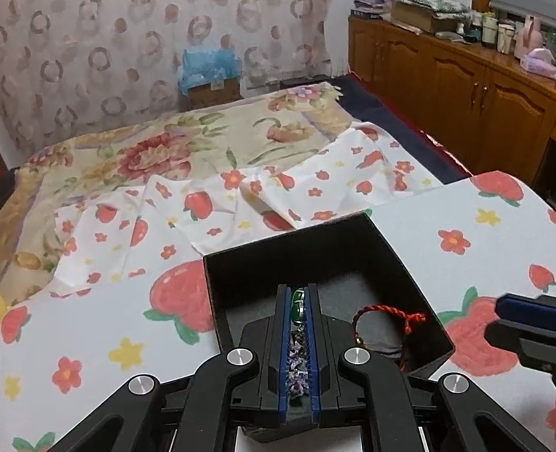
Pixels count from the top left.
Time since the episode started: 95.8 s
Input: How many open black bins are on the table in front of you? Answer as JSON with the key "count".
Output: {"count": 1}
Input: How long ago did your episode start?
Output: 95.8 seconds ago
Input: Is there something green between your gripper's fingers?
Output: Yes, there is.
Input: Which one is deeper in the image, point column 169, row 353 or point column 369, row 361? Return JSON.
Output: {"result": "point column 169, row 353"}
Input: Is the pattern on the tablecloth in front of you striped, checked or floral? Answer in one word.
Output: Floral
